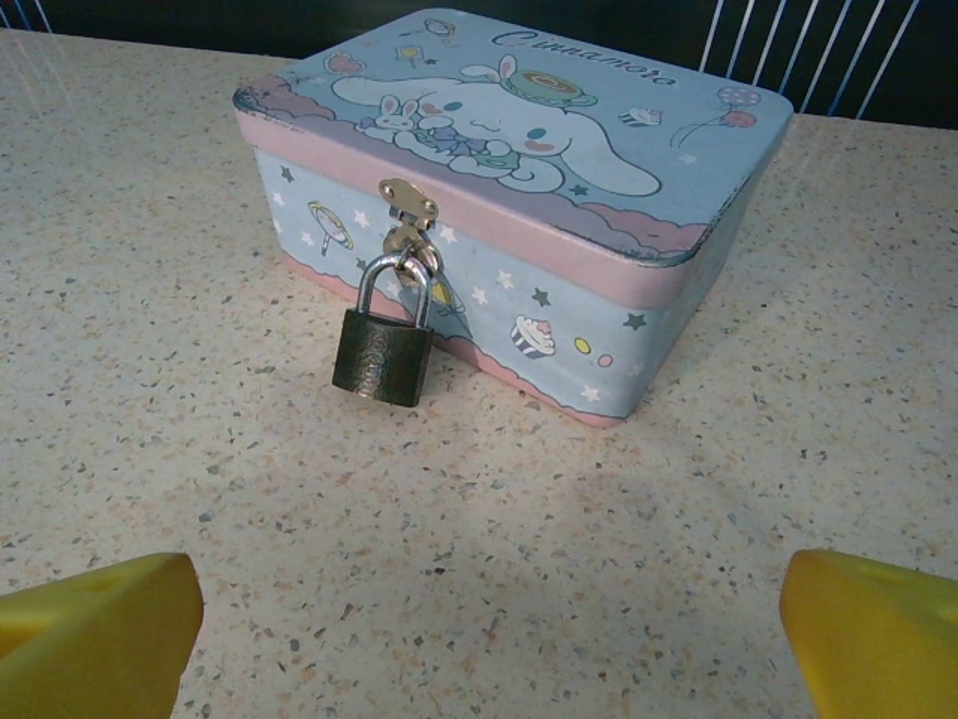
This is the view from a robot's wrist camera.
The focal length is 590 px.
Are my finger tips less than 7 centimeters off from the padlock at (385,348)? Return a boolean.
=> false
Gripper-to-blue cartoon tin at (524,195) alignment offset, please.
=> Move 1.1 centimeters to the right and 4.1 centimeters up to align with the blue cartoon tin at (524,195).
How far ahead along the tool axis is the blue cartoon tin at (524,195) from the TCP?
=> 10.5 centimeters along the approach axis.
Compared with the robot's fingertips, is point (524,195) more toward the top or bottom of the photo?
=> Point (524,195) is closer to the top edge than the robot's fingertips.
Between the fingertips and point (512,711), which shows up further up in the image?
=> The fingertips are further up in the image.
